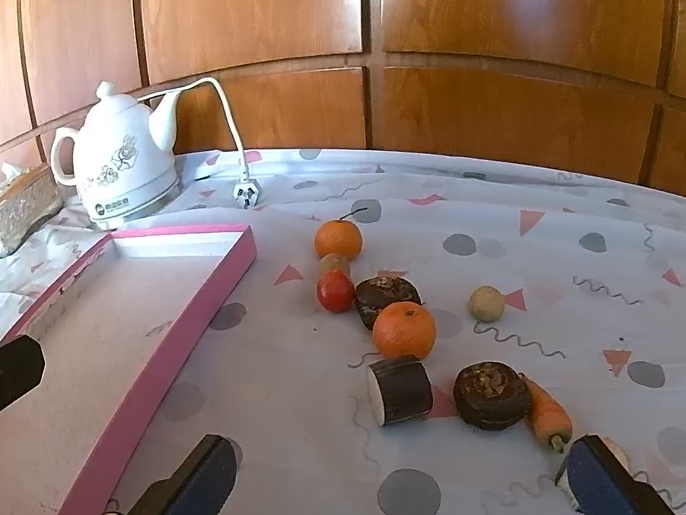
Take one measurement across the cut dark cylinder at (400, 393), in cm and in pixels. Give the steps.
True size ≈ 3.2 cm
Endpoints: (392, 358), (406, 419)
Size in the image = √((406 - 392)² + (419 - 358)²) = 63 px
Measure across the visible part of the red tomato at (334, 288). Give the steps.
True size ≈ 2.9 cm
Endpoints: (331, 271), (339, 312)
Size in the image = √((339 - 331)² + (312 - 271)²) = 42 px
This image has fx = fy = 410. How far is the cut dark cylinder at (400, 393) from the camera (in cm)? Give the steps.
Distance = focal length × true size / size in the image = 410 × 3.2 / 63 = 20.8 cm
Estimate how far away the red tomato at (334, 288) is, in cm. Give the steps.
Distance = focal length × true size / size in the image = 410 × 2.9 / 42 = 28.3 cm
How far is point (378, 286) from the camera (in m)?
0.276
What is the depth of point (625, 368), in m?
0.247
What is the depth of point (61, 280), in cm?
28.4
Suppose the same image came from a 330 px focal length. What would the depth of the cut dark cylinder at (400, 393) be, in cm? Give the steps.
Distance = focal length × true size / size in the image = 330 × 3.2 / 63 = 16.8 cm
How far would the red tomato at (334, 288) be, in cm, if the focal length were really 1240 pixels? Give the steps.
Distance = focal length × true size / size in the image = 1240 × 2.9 / 42 = 85.6 cm
